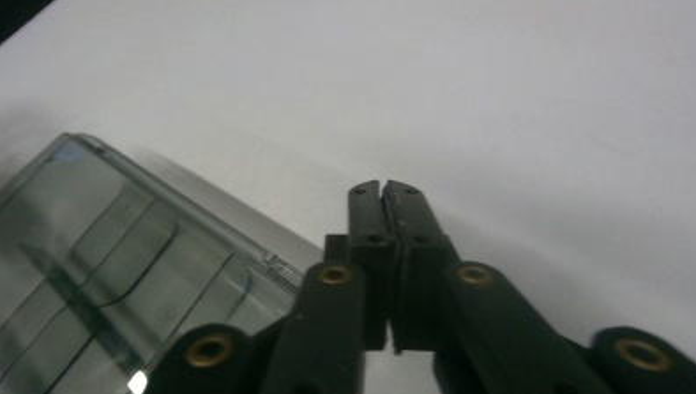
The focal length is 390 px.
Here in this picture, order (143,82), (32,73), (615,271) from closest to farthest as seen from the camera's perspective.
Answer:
(615,271)
(143,82)
(32,73)

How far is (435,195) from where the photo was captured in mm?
176

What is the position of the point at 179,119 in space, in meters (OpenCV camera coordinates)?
(-0.114, -0.053, 0.258)

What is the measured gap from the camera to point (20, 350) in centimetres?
19.5

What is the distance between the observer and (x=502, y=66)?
0.20 meters

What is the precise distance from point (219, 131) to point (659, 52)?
0.773 feet

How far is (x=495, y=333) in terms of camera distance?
5.7 centimetres

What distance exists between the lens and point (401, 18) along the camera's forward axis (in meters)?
0.24

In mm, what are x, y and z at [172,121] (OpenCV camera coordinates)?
(-120, -52, 259)

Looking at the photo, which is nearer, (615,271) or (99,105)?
(615,271)

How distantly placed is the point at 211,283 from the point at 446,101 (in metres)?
0.15

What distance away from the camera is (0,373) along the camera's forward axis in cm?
19.0

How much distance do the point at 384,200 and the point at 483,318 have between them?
0.05 m

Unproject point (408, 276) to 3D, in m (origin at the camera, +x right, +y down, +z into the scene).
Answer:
(0.012, 0.016, 0.078)

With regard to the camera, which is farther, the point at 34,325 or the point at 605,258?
the point at 34,325

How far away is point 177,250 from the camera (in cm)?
20.1

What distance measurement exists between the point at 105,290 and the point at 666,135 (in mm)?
273

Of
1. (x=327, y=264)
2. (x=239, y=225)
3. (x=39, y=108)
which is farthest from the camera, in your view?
(x=39, y=108)

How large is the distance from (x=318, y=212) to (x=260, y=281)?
1.67 inches

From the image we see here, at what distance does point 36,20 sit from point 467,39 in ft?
1.53

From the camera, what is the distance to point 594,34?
195mm

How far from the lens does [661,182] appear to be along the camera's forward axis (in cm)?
15.1

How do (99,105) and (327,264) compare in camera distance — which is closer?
(327,264)
